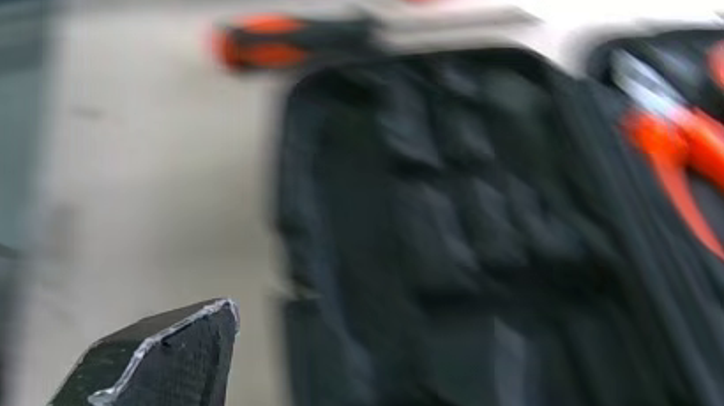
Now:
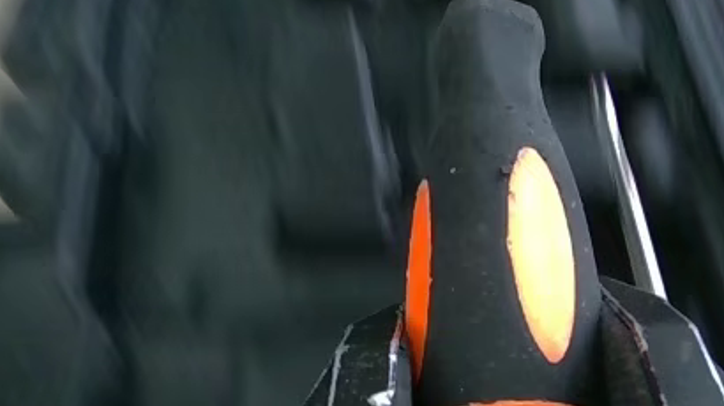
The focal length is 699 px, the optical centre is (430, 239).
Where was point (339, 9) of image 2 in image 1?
[420, 179]
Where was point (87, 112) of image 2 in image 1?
[317, 246]
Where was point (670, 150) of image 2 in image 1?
[599, 234]
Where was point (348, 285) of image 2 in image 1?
[457, 315]
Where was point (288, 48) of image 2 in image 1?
[398, 203]
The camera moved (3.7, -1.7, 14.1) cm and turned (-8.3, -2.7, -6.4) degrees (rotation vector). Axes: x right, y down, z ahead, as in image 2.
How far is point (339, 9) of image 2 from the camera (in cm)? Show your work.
Same point in image 1: (420, 179)
Lens distortion: small
With the camera's turn undone = (420, 179) rotated by (8.3, 2.7, 6.4) degrees = (466, 76)
Parallax in x = 466 − 339 = 127 px
Pixels from centre = 466 − 430 = 36 px
Depth = (focal length × move right − pixels from centre × move ahead) ÷ parallax = (699 × 3.7 − 36 × 14.1) ÷ 127 = (2586.3 − 507.6) ÷ 127 = 2078.7 ÷ 127 = 16.4 cm
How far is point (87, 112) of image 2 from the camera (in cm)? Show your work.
Same point in image 1: (317, 246)
Lens distortion: small
With the camera's turn undone = (317, 246) rotated by (8.3, 2.7, 6.4) degrees = (355, 134)
Parallax in x = 355 − 87 = 268 px
Pixels from centre = 355 − 430 = -75 px
Depth = (focal length × move right − pixels from centre × move ahead) ÷ parallax = (699 × 3.7 − (-75) × 14.1) ÷ 268 = (2586.3 − (-1057.5)) ÷ 268 = 3643.8 ÷ 268 = 13.6 cm
